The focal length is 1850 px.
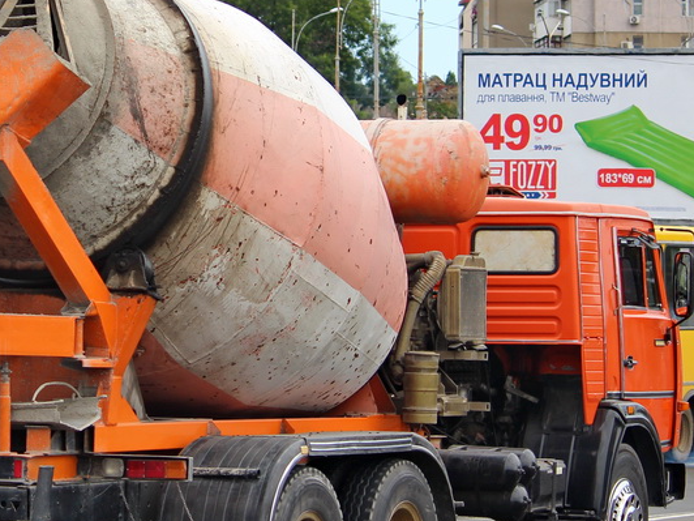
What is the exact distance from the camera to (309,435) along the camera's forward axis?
904 centimetres

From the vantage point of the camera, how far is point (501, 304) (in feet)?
38.9

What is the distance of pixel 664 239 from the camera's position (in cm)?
2345

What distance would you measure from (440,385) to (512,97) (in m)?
26.2

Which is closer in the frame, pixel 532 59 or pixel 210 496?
pixel 210 496

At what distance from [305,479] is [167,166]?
1.61 meters

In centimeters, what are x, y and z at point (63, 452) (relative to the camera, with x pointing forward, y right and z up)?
(815, -126, -85)

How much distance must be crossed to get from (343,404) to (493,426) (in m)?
1.97

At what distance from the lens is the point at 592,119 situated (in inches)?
1444

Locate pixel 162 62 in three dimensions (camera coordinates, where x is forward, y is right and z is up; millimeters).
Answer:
(8657, -864, 930)

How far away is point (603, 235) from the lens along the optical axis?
1210 centimetres

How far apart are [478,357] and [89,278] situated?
3627mm

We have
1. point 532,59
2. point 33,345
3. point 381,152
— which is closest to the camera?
point 33,345

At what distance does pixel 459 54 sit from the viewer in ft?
118

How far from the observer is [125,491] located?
835 cm

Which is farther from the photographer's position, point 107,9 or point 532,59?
point 532,59

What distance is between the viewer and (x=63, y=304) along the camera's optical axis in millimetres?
8458

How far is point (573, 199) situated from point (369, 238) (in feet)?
92.3

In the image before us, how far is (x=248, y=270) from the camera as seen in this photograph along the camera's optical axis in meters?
8.92

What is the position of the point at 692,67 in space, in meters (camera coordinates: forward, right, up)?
(36.89, 6.76, 3.79)

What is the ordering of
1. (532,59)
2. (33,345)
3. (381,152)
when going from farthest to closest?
(532,59), (381,152), (33,345)

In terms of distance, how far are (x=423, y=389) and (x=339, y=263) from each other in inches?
59.7

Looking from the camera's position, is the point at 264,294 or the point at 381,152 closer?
the point at 264,294
